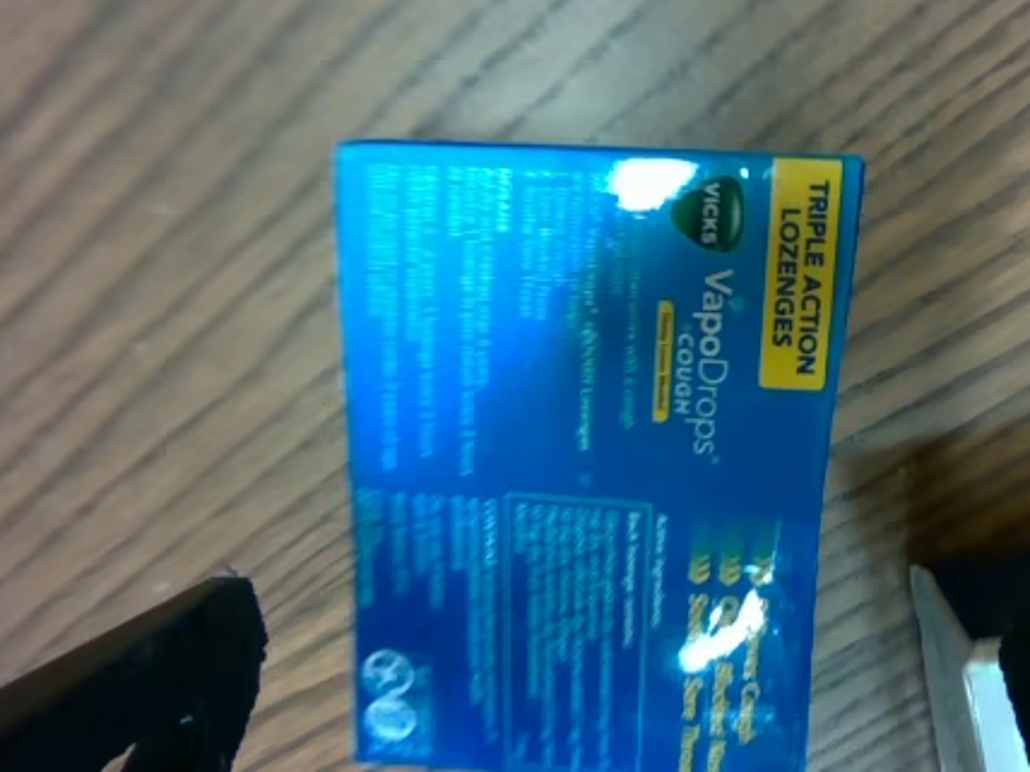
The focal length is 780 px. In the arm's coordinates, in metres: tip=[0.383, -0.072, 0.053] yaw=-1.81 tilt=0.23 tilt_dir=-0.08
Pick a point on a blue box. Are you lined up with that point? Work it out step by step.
Blue box: pixel (593, 292)
Spot straight below the gripper: (628, 511)
Offset right in the image ≈ -0.006 m
Offset up in the image ≈ 0.036 m
Image right, in the arm's axes = (cos(yaw), sin(yaw)) = (cos(-1.81), sin(-1.81)) = (-0.237, -0.972)
Image up, in the arm's axes = (-sin(yaw), cos(yaw)) = (0.972, -0.237)
Move = offset right · image right + offset up · image up = -0.006 · (-0.237, -0.972) + 0.036 · (0.972, -0.237) = (0.036, -0.003) m
Target = tip + move = (0.383, -0.072) + (0.036, -0.003) = (0.419, -0.075) m
Length of the move = √(0.036² + (-0.003)²) = 0.036 m
Lined up (within 0.02 m)? 0.036 ≥ 0.02, so no
